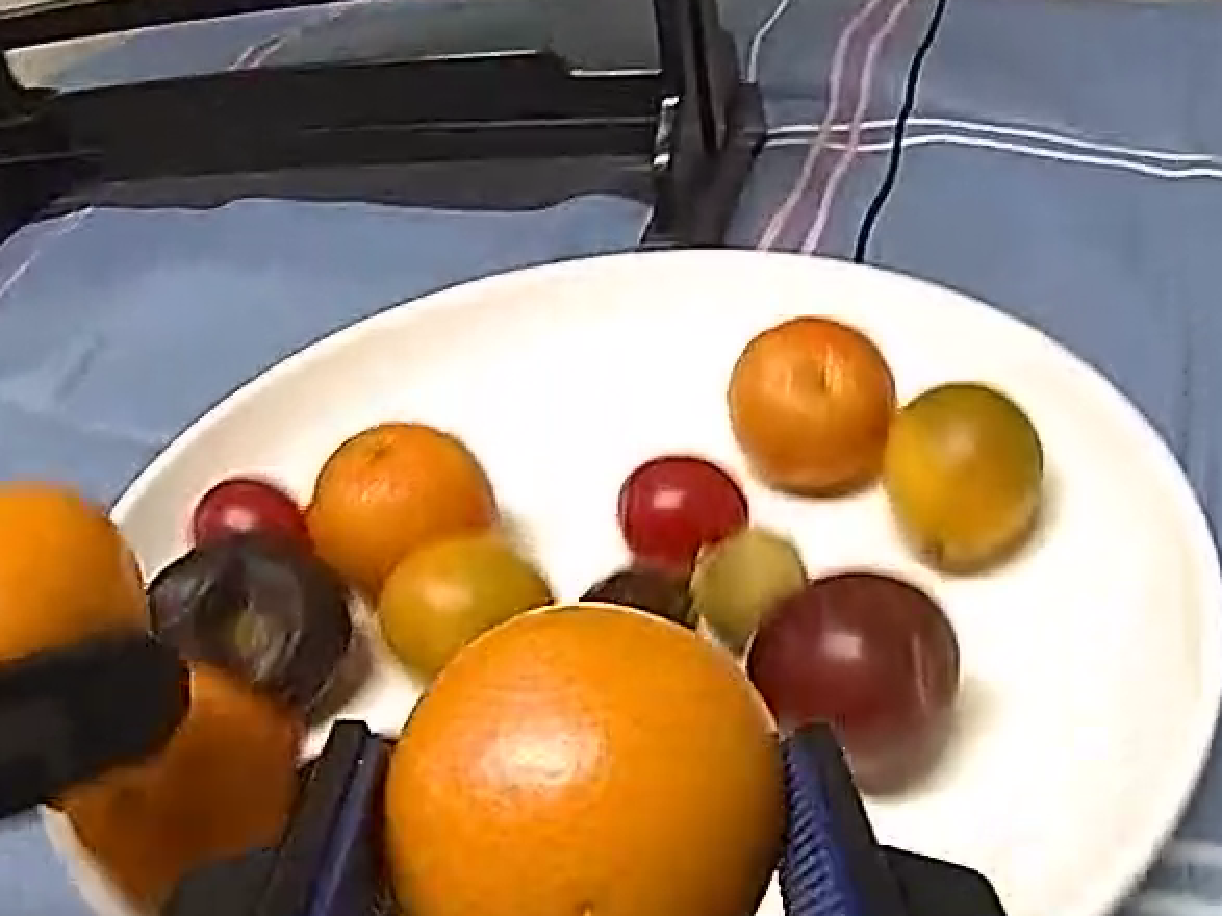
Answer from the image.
> From this view, does the yellow-green plum @ (966,475) appear narrower than 2 centimeters?
no
> Is the dark red plum @ (856,656) found to the left or right of the white plate @ (1123,683) in this wrist-cam image?
left
> Moving the dark red plum @ (856,656) toward the yellow-green plum @ (966,475): up or down, as seen in the picture?
up
> Down or up in the picture: which way must the white plate @ (1123,683) go to end up at the yellow-green plum @ (966,475)?
up
> To get the yellow-green plum @ (966,475) to the horizontal middle of the wrist-camera image, which way does it need to be moved sideways?
left
